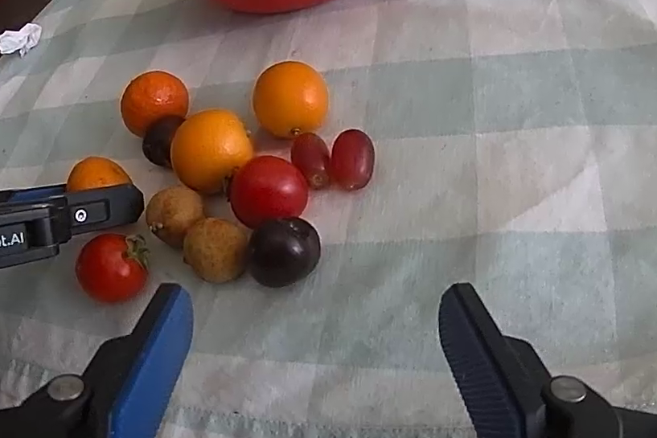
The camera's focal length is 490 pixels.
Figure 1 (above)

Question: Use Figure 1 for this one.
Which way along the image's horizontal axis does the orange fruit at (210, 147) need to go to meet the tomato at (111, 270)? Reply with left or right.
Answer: left

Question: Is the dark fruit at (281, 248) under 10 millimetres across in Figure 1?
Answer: no

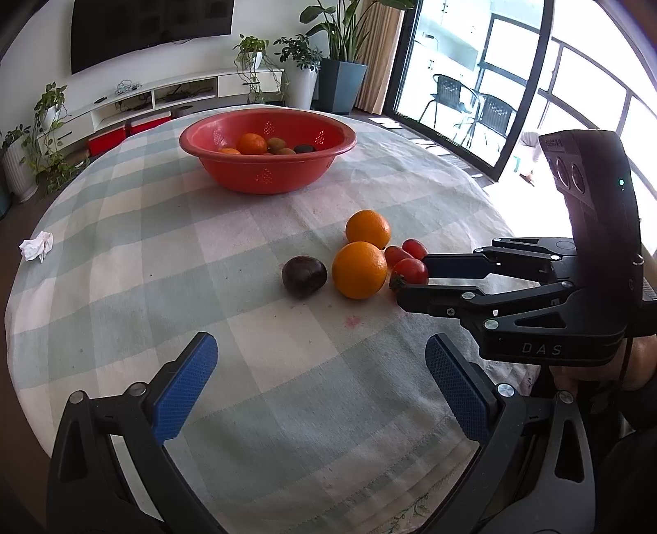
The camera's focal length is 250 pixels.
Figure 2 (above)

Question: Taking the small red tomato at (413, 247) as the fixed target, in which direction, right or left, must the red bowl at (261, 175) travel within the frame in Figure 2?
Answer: right

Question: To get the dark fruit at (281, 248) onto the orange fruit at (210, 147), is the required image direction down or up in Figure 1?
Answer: up

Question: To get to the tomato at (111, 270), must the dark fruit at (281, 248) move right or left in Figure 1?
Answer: left

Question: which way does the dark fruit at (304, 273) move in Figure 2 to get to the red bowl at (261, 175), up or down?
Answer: up

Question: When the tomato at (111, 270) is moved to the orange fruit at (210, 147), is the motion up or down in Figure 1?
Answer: up

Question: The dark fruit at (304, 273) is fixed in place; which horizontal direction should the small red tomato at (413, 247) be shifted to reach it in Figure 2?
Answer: left

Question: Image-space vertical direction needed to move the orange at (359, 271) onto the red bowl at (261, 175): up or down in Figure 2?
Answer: up

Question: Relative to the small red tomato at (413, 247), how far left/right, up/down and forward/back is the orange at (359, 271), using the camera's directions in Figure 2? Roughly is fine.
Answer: 55 millimetres to the left, 19 millimetres down, 46 millimetres back

